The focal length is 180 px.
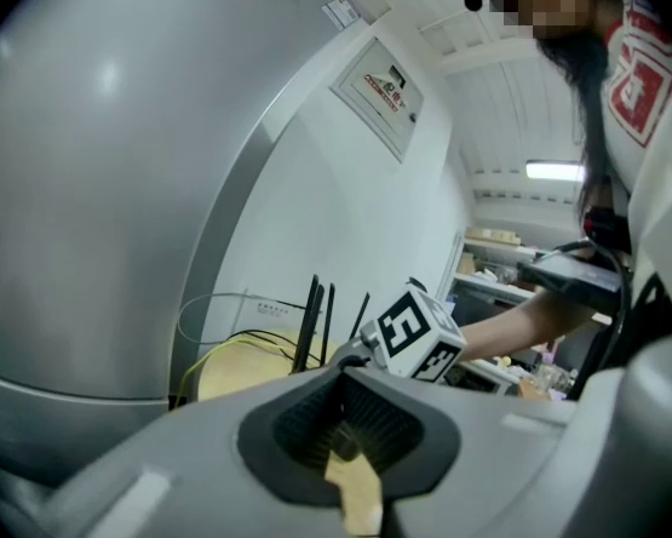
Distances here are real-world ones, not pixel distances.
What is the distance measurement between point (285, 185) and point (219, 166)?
37.6cm

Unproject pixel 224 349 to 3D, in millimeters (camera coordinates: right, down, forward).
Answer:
(-236, 169, 329)

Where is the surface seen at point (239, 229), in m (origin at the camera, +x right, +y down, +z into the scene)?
(-0.277, -0.115, 0.483)

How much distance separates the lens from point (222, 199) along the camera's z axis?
0.548 m

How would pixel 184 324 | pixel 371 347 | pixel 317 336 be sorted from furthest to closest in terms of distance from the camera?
pixel 317 336, pixel 184 324, pixel 371 347

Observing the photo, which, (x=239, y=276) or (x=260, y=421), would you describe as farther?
(x=239, y=276)

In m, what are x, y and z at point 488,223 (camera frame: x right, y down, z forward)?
(2.167, -0.668, 2.148)

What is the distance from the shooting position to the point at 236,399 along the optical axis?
63 mm

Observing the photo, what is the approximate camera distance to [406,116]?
750 millimetres

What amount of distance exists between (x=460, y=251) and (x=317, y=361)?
2.020 meters

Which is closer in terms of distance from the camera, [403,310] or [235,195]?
[403,310]

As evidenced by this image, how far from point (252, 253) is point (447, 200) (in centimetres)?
187.6

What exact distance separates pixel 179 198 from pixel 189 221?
2.8 centimetres

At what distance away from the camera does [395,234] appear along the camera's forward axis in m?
0.873

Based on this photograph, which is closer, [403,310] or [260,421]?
[260,421]

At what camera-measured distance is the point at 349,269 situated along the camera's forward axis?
75.2 cm

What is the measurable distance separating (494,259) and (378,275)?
1939 mm

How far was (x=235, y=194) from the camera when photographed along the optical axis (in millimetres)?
573

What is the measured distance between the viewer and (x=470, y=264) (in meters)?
1.729

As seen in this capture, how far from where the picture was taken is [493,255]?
5.596ft

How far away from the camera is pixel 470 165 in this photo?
1.882 m

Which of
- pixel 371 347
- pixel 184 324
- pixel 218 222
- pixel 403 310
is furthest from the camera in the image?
pixel 218 222

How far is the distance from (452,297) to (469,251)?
62.3 cm
